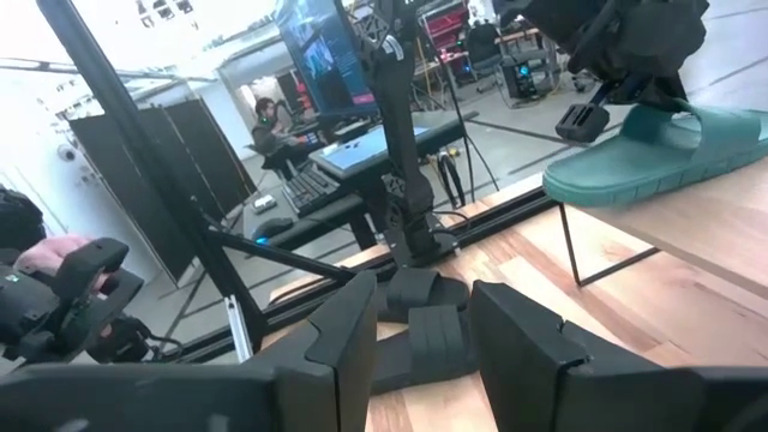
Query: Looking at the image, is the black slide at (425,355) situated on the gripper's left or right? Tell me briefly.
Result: The black slide at (425,355)? right.
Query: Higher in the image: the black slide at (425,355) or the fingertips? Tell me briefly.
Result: The fingertips are higher in the image.
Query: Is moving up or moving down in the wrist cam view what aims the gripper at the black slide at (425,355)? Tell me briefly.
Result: Needs to go down.
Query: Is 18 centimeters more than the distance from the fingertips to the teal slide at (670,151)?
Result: no
